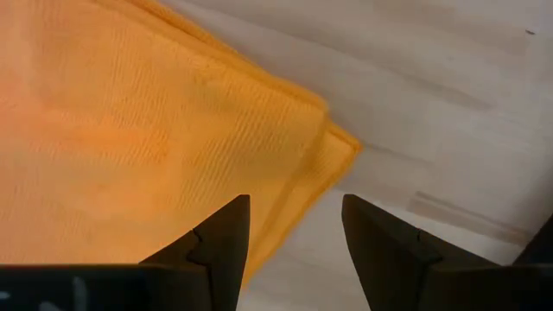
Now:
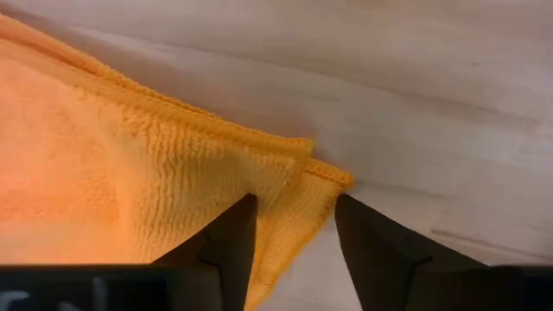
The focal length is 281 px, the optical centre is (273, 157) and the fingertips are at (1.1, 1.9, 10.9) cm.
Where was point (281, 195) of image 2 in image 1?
[305, 154]
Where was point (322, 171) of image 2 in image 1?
[340, 134]
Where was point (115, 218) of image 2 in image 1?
[169, 165]
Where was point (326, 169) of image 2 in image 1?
[342, 133]
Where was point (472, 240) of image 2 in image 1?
[451, 206]
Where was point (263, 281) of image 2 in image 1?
[275, 230]
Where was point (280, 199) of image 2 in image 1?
[304, 157]
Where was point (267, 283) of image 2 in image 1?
[278, 234]
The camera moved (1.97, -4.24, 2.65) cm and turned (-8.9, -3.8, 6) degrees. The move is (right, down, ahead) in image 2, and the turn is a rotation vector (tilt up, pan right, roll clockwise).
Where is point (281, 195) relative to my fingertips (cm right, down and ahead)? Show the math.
Same point in image 1: (305, 154)
Lens distortion: small
Without the rotation = (305, 154) rotated by (8.9, 3.8, -6) degrees = (322, 105)
Disparity in y = 105 - 195 = -90 px
Pixels from centre = 105 - 157 = -52 px
Depth = (focal length × move down - pixels from centre × move ahead) / disparity = (281 × (-4.24) - (-52) × 2.65) / (-90) = (-1191.44 - (-137.8)) / (-90) = -1053.64 / (-90) = 11.7 cm
Right of the camera = (x - centre x) × depth / focal length = (281 - 273) × 11.7 / 281 = 0.3 cm
Down from the camera = (y - centre y) × depth / focal length = (195 - 157) × 11.7 / 281 = 1.6 cm
From the fingertips = (right, down, depth) - fingertips = (0.3, 1.6, 11.7) - (1.1, 1.9, 10.9) = (-0.8, -0.3, 0.8) cm
Would the fingertips close on that exact spot? maybe
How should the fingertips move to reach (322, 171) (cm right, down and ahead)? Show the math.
Same point in image 1: (340, 134)
Lens distortion: small
Without the rotation = (340, 134) rotated by (8.9, 3.8, -6) degrees = (357, 80)
Disparity in y = 80 - 171 = -91 px
Pixels from centre = 80 - 157 = -77 px
Depth = (focal length × move down - pixels from centre × move ahead) / disparity = (281 × (-4.24) - (-77) × 2.65) / (-91) = (-1191.44 - (-204.05)) / (-91) = -987.39 / (-91) = 10.9 cm
Right of the camera = (x - centre x) × depth / focal length = (322 - 273) × 10.9 / 281 = 1.9 cm
Down from the camera = (y - centre y) × depth / focal length = (171 - 157) × 10.9 / 281 = 0.5 cm
From the fingertips = (right, down, depth) - fingertips = (1.9, 0.5, 10.9) - (1.1, 1.9, 10.9) = (0.8, -1.4, 0.0) cm
Would the fingertips close on that exact spot? maybe
